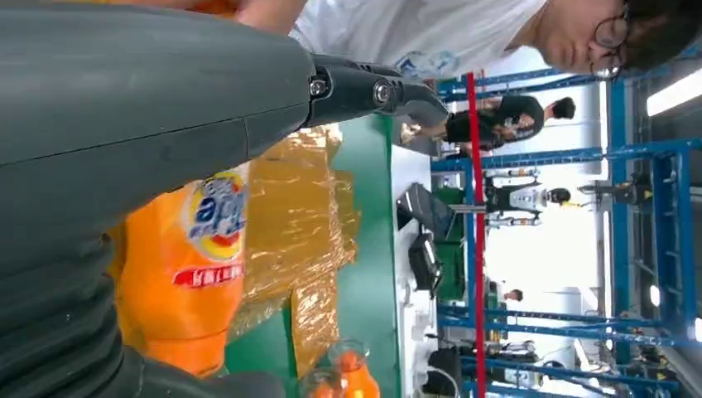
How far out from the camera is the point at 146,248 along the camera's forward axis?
20.5 centimetres

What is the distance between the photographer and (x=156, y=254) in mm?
205

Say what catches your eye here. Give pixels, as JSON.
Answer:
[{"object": "sheet", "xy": [298, 225]}]
